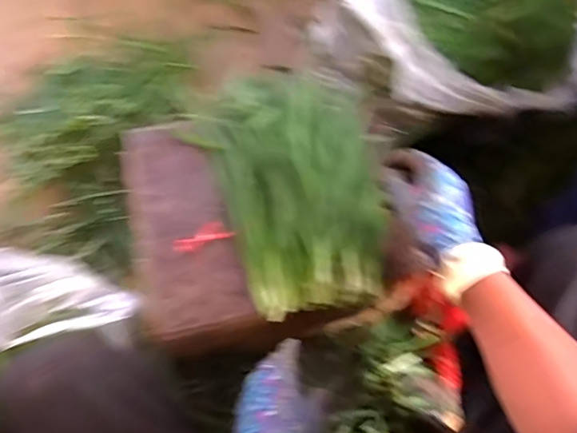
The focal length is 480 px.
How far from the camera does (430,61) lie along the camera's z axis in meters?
0.769

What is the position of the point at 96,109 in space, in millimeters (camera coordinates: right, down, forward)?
(-433, -242, 1085)

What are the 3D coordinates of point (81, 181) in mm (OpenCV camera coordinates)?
(-441, -74, 1028)

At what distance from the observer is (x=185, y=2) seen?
131.0 centimetres

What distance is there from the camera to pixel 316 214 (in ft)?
2.255

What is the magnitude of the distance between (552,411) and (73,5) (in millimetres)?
1422

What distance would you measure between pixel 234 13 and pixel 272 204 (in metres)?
0.804

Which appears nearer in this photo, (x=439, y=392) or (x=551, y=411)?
(x=551, y=411)

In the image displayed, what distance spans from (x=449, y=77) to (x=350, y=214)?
283 millimetres

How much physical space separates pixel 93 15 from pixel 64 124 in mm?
381

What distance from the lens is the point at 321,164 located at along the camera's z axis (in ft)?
2.458

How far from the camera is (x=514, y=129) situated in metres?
0.965

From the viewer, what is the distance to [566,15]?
37.36 inches

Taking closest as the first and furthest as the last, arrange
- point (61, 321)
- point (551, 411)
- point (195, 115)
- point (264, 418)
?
point (551, 411)
point (264, 418)
point (61, 321)
point (195, 115)

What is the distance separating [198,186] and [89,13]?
0.816 metres

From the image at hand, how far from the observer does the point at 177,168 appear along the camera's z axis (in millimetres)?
777

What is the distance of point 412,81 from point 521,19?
34.7 centimetres

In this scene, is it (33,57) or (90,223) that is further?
(33,57)

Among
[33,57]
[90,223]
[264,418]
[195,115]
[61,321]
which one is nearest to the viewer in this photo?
[264,418]

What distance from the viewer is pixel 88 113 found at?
3.548ft

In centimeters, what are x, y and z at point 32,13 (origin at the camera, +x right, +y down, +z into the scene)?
(-67.9, -53.7, 127.7)

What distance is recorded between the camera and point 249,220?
2.341ft

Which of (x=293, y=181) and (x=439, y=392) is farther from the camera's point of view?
(x=439, y=392)
